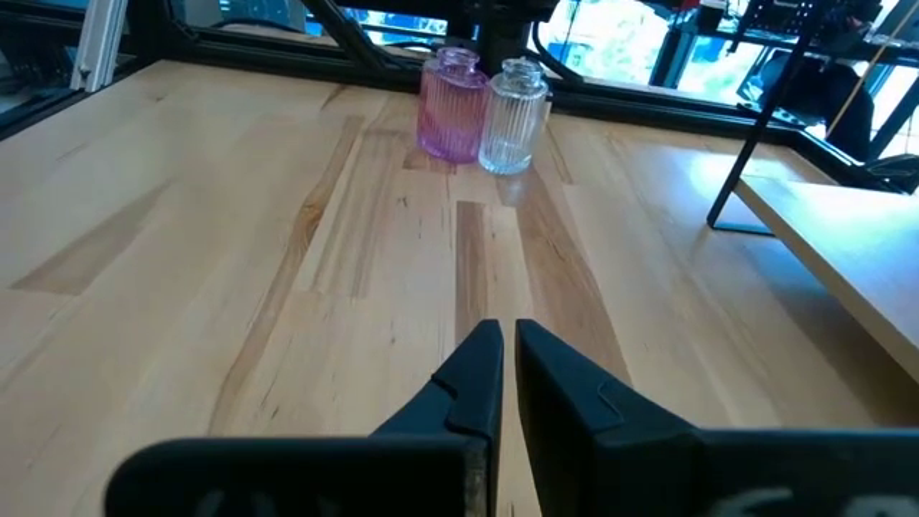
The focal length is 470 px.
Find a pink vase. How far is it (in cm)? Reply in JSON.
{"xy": [454, 98], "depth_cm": 37.0}
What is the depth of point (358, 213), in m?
0.313
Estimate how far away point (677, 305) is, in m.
0.283
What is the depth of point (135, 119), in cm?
37.3
